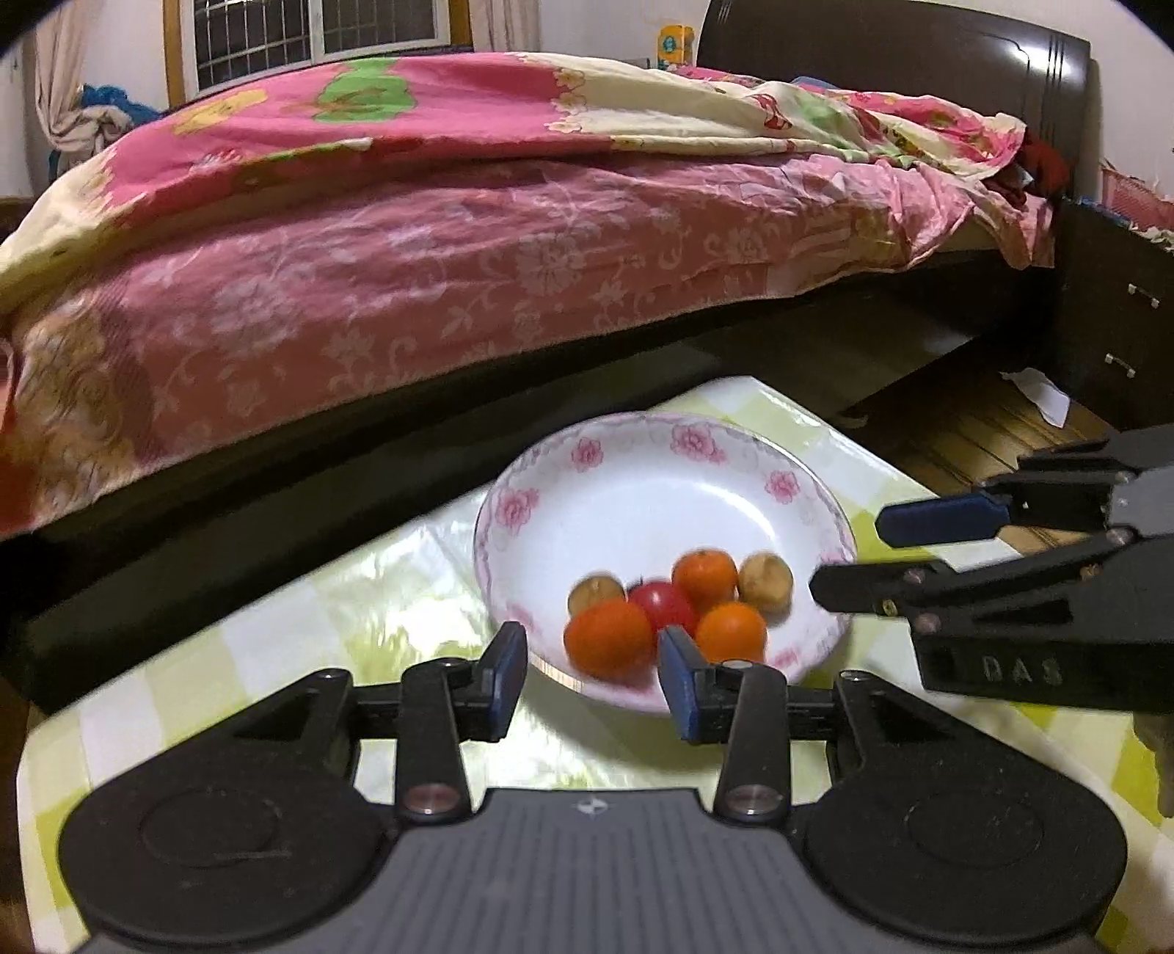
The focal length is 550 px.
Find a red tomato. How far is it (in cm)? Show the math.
Position in the image: (660, 601)
Edges: (644, 583), (690, 634)
Apparent size = √((690 - 644)² + (634 - 583)²) = 69 px
Real size ≈ 3.0 cm
Distance = focal length × real size / apparent size = 550 × 3.0 / 69 = 23.9 cm
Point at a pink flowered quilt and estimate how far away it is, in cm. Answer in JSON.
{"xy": [441, 257], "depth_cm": 25.6}
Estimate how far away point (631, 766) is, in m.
0.21
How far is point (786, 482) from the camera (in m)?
0.29
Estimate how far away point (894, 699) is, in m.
0.08
